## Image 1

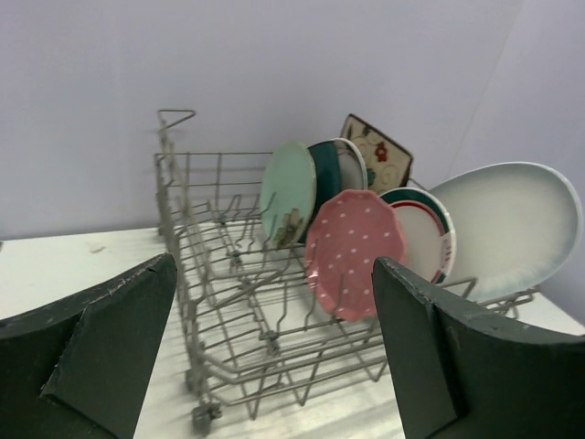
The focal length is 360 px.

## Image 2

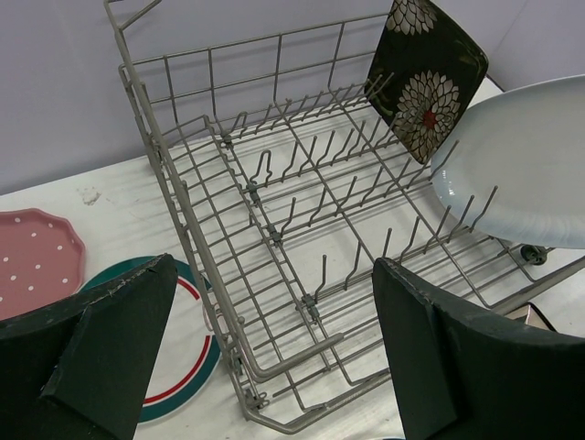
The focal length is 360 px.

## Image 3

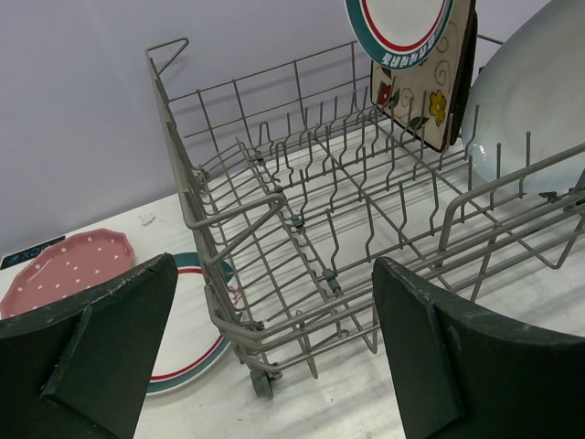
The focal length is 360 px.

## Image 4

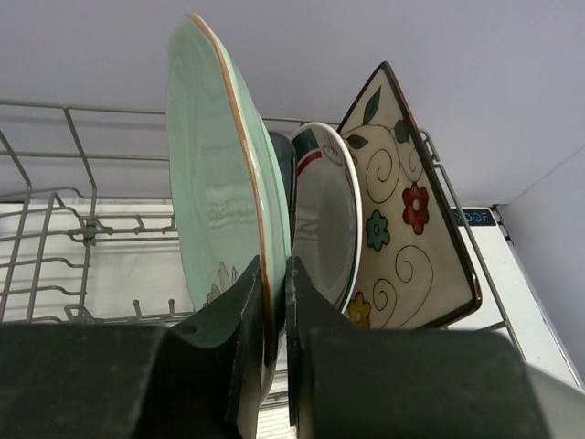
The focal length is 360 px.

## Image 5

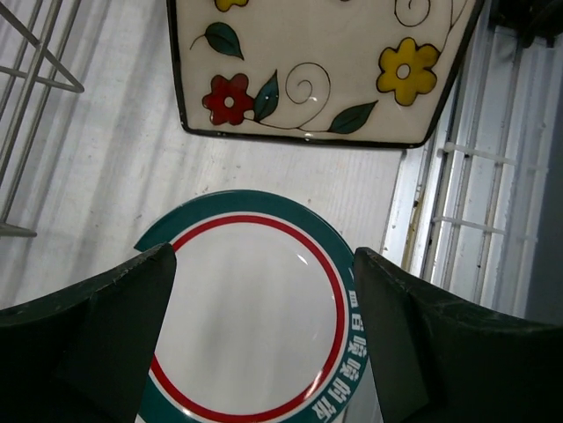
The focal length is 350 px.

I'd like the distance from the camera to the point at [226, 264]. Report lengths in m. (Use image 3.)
0.498
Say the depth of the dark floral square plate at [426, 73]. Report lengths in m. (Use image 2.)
0.508
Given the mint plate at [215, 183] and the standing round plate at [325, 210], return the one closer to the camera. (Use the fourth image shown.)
mint plate
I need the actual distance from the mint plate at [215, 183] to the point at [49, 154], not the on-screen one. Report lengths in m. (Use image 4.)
0.243
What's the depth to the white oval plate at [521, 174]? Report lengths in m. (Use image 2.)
0.472
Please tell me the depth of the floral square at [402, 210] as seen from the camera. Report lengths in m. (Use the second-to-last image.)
0.278
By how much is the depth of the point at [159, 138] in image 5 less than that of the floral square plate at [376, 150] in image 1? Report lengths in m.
0.367
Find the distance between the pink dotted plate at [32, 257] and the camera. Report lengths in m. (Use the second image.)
0.475
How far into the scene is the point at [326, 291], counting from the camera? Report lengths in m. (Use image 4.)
0.304
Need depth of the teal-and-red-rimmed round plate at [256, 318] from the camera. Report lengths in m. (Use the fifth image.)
0.275
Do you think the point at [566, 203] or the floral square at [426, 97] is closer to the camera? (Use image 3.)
point at [566, 203]
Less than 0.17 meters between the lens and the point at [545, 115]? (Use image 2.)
no
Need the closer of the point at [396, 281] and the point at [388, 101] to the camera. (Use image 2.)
point at [396, 281]
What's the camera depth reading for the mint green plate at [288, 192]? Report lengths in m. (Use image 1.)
0.646
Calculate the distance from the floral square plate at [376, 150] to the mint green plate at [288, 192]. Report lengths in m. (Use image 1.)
0.179
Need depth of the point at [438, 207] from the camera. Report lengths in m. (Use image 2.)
0.579
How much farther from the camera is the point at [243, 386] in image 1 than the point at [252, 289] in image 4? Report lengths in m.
0.349
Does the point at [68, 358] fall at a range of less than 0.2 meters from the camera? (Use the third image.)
yes
